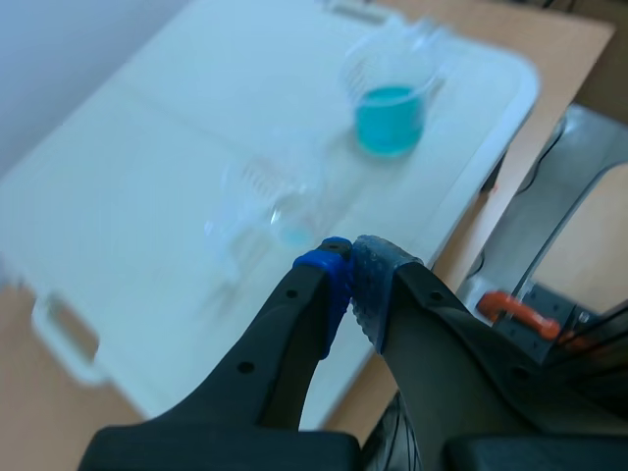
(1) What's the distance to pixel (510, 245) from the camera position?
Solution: 114.1 centimetres
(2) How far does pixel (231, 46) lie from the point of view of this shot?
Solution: 57.6 centimetres
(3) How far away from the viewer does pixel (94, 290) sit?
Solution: 42.6 centimetres
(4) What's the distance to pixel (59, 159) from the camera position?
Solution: 53.8 centimetres
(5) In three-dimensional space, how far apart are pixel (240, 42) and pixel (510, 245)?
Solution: 94.4 centimetres
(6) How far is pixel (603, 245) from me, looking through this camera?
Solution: 53.5 centimetres
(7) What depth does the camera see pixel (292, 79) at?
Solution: 51.7 centimetres
